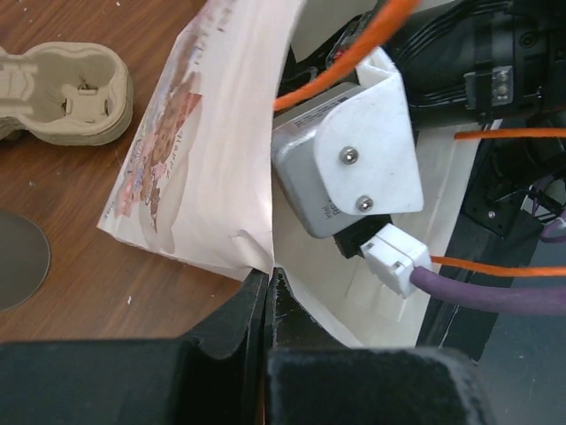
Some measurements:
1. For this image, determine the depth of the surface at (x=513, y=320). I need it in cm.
42.3 centimetres
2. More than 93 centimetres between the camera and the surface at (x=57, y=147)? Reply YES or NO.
NO
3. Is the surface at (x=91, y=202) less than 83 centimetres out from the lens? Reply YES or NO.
YES
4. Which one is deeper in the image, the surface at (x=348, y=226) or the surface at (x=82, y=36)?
the surface at (x=82, y=36)
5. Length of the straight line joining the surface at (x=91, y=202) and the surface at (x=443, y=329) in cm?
43.7 centimetres
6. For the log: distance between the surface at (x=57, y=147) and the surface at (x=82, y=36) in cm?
15.4 centimetres
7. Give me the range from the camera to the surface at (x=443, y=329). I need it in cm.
41.0 centimetres
